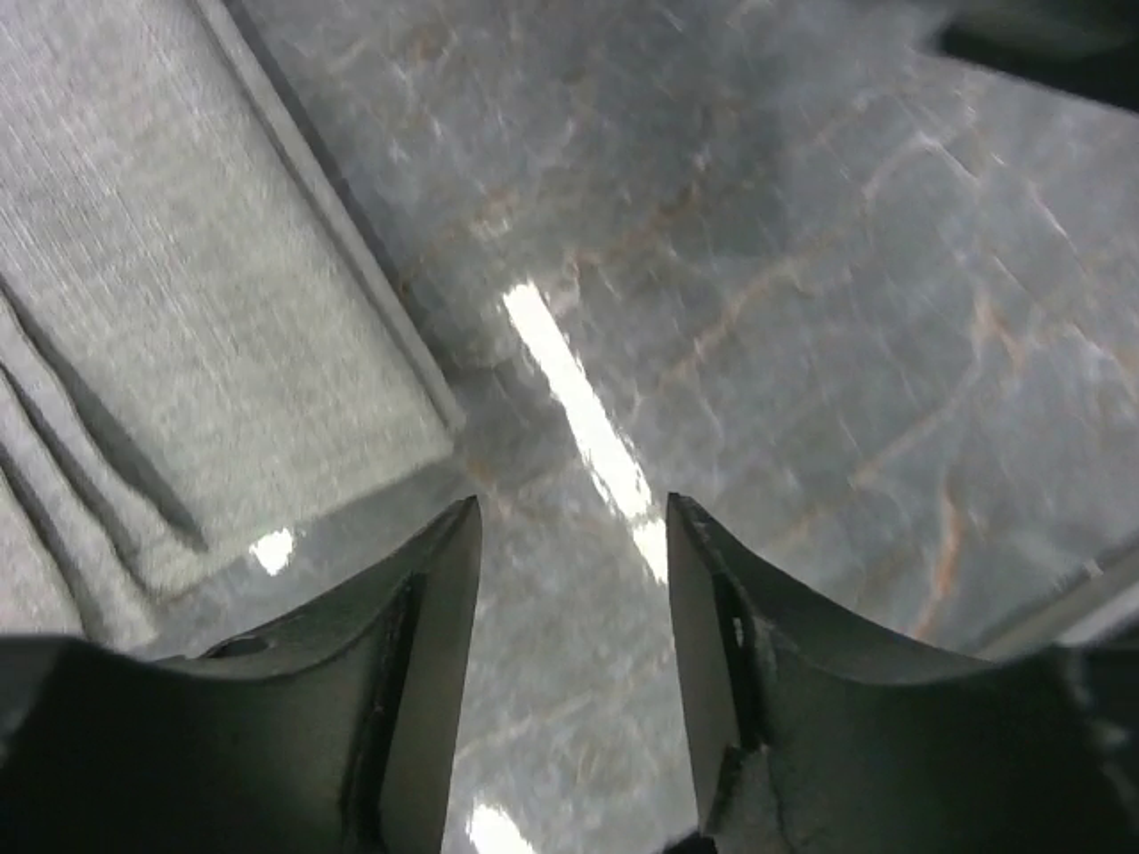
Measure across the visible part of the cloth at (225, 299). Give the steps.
Real size ≈ 12.9 cm
Edge pixels: (225, 43), (225, 563)
Size in the image = 563 - 43 = 520 px
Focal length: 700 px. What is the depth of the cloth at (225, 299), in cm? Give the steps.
Depth = focal length · real size / size in the image = 700 · 12.9 / 520 = 17.4 cm
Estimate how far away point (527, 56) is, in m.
0.178
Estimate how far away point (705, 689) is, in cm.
10.8
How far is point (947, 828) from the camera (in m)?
0.044
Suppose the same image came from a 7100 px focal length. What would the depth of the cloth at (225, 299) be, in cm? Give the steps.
Depth = focal length · real size / size in the image = 7100 · 12.9 / 520 = 176.1 cm
